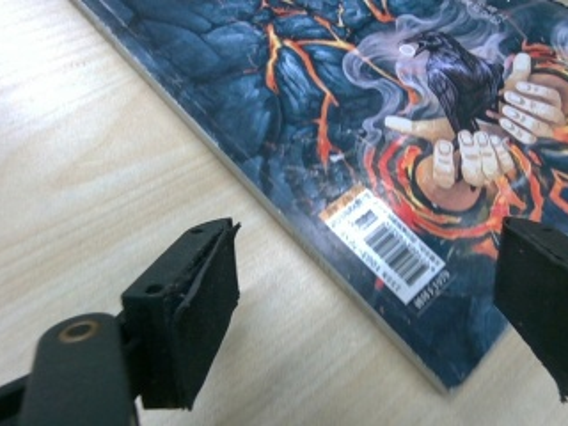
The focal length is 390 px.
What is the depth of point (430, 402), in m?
0.11
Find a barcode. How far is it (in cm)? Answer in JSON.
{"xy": [387, 247], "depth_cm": 12.3}
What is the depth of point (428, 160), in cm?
14.1
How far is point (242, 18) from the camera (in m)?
0.17
